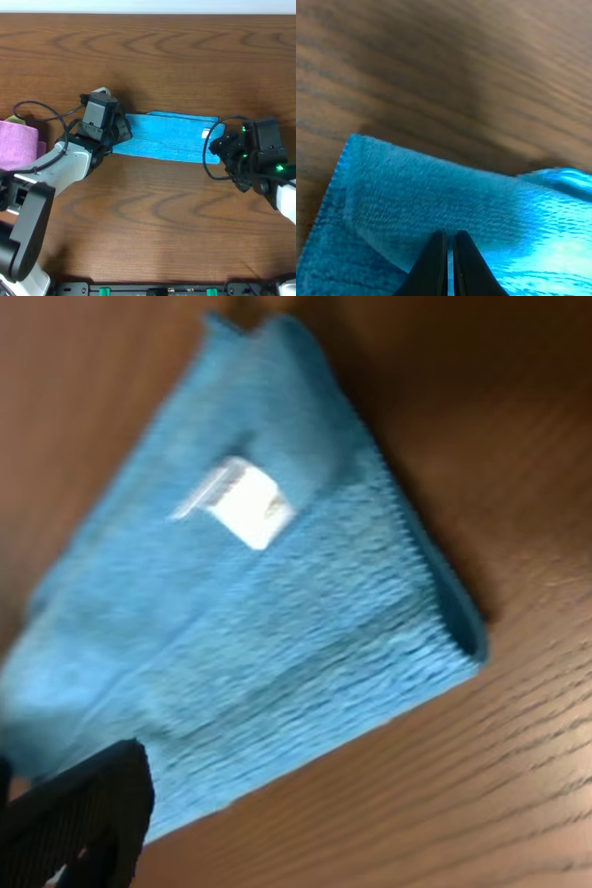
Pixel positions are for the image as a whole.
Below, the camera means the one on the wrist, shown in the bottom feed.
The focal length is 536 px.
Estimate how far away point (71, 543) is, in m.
0.234
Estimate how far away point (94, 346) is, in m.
0.196
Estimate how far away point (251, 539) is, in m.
0.165
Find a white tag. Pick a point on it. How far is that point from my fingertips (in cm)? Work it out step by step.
Where the fingertips would meet: at (367, 785), depth ≈ 9.5 cm
White tag: at (247, 502), depth ≈ 16.0 cm
Ahead = object depth − fingertip depth = 16.0 − 9.5 = 6.5 cm
Right of the fingertips ≈ -3.6 cm
Down from the fingertips ≈ -6.1 cm
Straight-line distance = √(ahead² + right² + down²) = √(6.5² + (-3.6)² + (-6.1)²) = 9.6 cm
